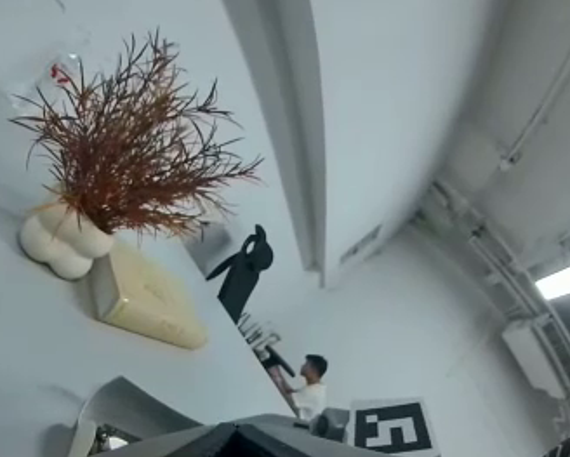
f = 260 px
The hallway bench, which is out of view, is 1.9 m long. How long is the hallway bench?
1.9 m
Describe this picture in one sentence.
A tilted view of a white room shows a reddish-brown plant in a white rounded vase beside a cream-coloured block-shaped object, with a person in the background.
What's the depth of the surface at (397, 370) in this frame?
2.78m.
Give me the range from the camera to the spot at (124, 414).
0.15m.
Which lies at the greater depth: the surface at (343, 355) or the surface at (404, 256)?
The surface at (404, 256).
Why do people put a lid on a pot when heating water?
A lid keeps the heat in, so the water boils faster.
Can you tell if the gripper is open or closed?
No, too little of the gripper is clearly visible at the bottom edge to tell whether it is open or closed.
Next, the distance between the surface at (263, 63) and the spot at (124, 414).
1.00m.
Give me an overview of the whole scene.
The camera is tilted, looking across a white surface that holds a bushy reddish-brown plant in a bumpy white vase, a cream book-like block and a black object with two long ear-like points. Further back, a dark-haired person in a white top is near the edge of the surface, and a black-and-white square marker is at the bottom. Pipes and a bright light can be seen along the ceiling at the right.
